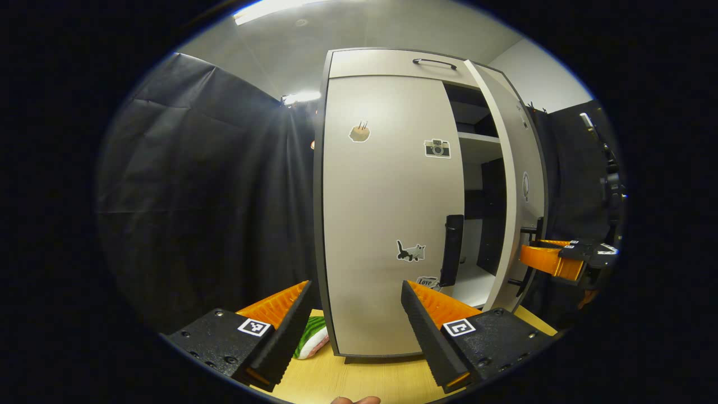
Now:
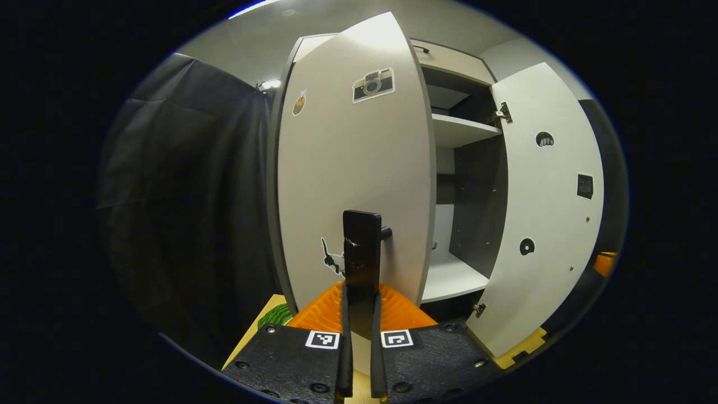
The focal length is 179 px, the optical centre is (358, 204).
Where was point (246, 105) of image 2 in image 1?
[273, 119]
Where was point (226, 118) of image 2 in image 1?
[255, 133]
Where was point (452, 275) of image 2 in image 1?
[480, 287]
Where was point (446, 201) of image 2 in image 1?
[476, 217]
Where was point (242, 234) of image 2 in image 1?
[271, 247]
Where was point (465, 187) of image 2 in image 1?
[493, 203]
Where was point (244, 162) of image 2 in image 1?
[274, 177]
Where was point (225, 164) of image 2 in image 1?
[255, 179]
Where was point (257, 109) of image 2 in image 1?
[284, 123]
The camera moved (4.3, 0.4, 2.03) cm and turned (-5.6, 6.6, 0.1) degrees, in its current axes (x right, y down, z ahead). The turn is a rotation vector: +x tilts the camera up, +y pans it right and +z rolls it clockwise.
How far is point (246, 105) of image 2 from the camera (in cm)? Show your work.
Match in image 1: (273, 119)
Lens distortion: too large to triangulate
Depth ≈ 66.9 cm
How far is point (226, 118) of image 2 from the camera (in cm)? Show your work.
Match in image 1: (255, 133)
Lens distortion: too large to triangulate
Depth ≈ 57.5 cm
